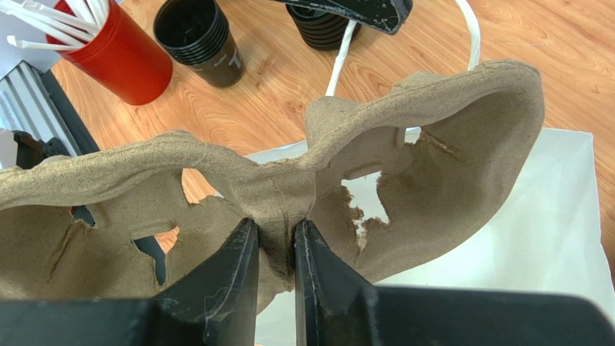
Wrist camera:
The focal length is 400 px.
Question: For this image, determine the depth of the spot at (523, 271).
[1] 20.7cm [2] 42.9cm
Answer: [2] 42.9cm

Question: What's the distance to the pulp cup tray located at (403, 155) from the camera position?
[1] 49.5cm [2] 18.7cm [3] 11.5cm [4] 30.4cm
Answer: [2] 18.7cm

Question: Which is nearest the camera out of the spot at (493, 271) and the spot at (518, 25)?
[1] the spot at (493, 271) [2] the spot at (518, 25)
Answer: [1] the spot at (493, 271)

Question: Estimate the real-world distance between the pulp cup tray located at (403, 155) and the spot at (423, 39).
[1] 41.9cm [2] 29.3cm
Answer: [1] 41.9cm

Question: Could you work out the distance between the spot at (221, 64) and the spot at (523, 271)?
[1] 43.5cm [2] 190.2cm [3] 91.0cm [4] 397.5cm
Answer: [1] 43.5cm

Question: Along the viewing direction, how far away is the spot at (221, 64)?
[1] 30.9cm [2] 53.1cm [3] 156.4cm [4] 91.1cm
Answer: [2] 53.1cm

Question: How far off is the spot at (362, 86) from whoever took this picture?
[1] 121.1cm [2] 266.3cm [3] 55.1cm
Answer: [3] 55.1cm

